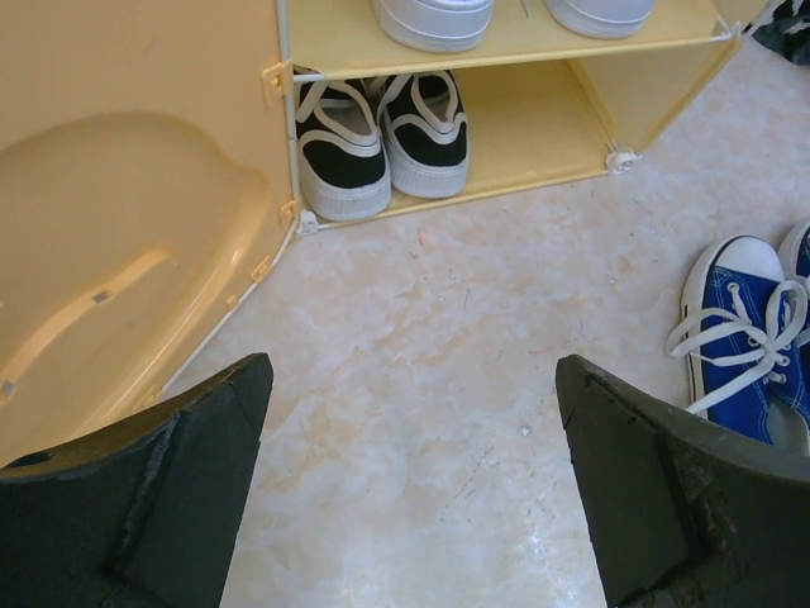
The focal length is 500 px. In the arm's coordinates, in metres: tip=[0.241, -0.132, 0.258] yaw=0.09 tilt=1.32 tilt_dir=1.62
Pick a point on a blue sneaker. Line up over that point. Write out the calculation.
Blue sneaker: at (743, 310)
Where the gripper would land: (366, 469)
Gap right in the image ≈ 0.324 m
Gap up in the image ≈ 0.136 m
Image right, in the arm's axes = (cos(yaw), sin(yaw)) = (cos(0.09), sin(0.09)) = (0.996, 0.090)
Image up, in the arm's axes = (-sin(yaw), cos(yaw)) = (-0.090, 0.996)
Move = gap right · image right + gap up · image up = 0.324 · (0.996, 0.090) + 0.136 · (-0.090, 0.996) = (0.310, 0.165) m
Goal = tip + move = (0.241, -0.132) + (0.310, 0.165) = (0.551, 0.033) m
Distance to move = √(0.310² + 0.165²) = 0.351 m
Already lined up (within 0.02 m)? 0.351 ≥ 0.02, so no
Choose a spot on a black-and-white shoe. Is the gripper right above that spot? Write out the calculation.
Black-and-white shoe: at (420, 110)
Where the gripper would land: (366, 469)
Gap right in the image ≈ 0.026 m
Gap up in the image ≈ 0.271 m
Image right, in the arm's axes = (cos(yaw), sin(yaw)) = (cos(0.09), sin(0.09)) = (0.996, 0.090)
Image up, in the arm's axes = (-sin(yaw), cos(yaw)) = (-0.090, 0.996)
Move = gap right · image right + gap up · image up = 0.026 · (0.996, 0.090) + 0.271 · (-0.090, 0.996) = (0.002, 0.272) m
Goal = tip + move = (0.241, -0.132) + (0.002, 0.272) = (0.243, 0.140) m
Distance to move = √(0.002² + 0.272²) = 0.272 m
Lined up (within 0.02 m)? 0.272 ≥ 0.02, so no
